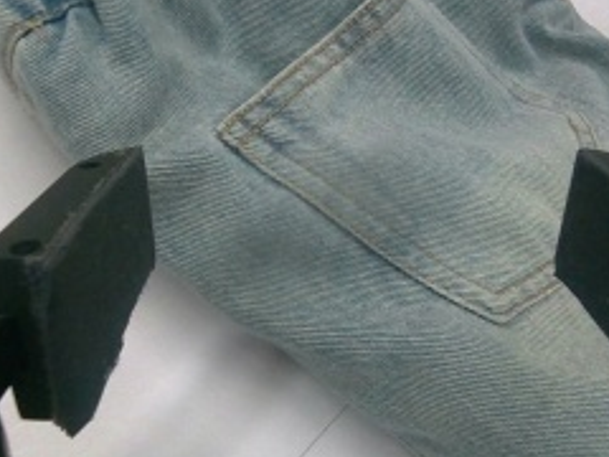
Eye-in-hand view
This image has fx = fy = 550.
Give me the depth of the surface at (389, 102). That's 17.1 centimeters.
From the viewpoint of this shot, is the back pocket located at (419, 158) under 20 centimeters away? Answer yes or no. Yes.
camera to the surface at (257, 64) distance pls Looks like 16.2 centimeters.
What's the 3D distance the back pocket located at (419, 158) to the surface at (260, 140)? About 4.7 centimeters.
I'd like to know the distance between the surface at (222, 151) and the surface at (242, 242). Looks like 2.5 centimeters.
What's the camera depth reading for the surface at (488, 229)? The camera is 15.7 centimeters from the surface at (488, 229).
